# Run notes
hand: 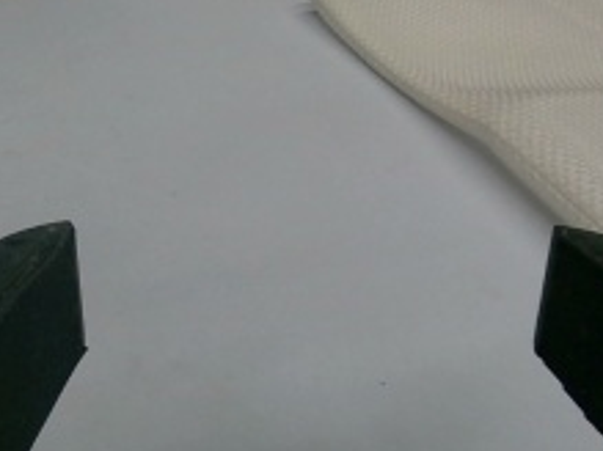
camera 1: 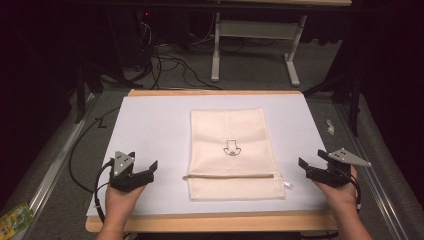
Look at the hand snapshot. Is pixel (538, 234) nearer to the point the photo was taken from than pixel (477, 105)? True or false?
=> true
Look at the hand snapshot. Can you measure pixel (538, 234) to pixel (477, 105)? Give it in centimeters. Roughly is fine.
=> 8 cm
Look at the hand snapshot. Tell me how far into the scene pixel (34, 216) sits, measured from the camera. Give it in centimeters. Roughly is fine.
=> 23 cm
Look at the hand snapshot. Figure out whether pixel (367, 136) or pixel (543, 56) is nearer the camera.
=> pixel (367, 136)
